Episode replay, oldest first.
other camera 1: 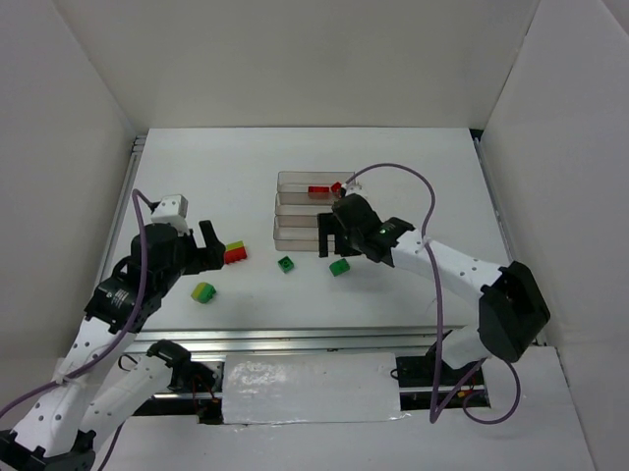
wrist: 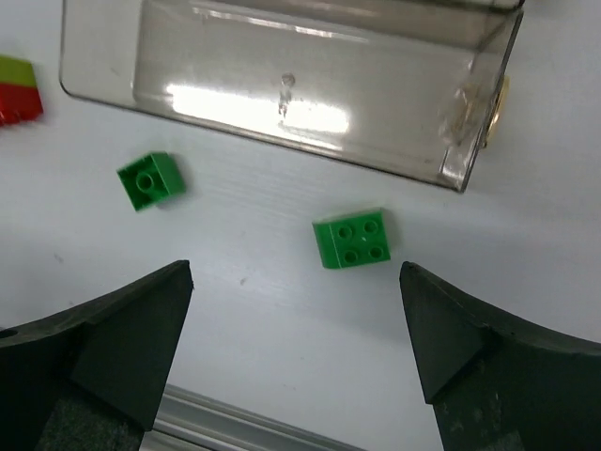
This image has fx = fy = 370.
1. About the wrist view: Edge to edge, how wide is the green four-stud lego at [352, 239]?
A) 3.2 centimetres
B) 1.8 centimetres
A
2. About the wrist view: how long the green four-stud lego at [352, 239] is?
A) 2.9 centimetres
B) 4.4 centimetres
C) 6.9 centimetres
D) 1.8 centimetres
B
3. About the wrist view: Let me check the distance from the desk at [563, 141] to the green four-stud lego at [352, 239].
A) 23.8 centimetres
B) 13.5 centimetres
B
